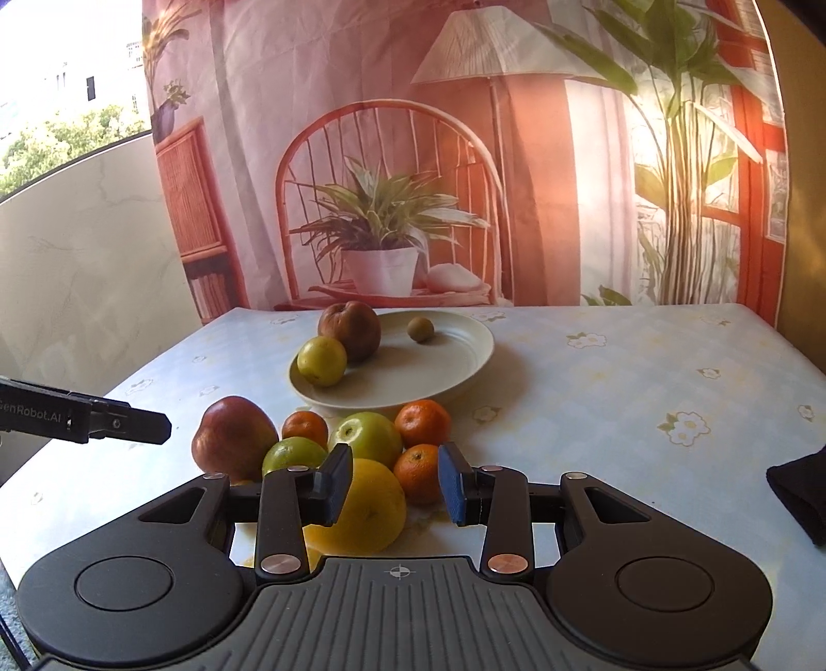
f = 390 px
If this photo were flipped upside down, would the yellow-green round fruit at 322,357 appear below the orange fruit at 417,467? yes
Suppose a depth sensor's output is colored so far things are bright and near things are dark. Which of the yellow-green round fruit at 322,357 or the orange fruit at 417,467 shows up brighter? the yellow-green round fruit
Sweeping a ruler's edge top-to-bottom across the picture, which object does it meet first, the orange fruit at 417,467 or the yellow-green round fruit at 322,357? the yellow-green round fruit
